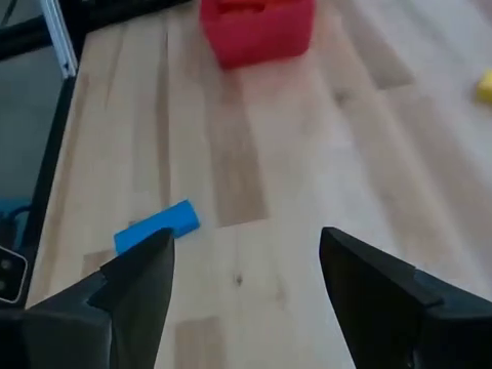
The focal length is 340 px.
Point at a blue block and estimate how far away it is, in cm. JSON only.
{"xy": [176, 218], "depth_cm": 29.2}
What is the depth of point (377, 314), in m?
0.073
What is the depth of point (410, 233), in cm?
25.1
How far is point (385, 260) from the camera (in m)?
0.079
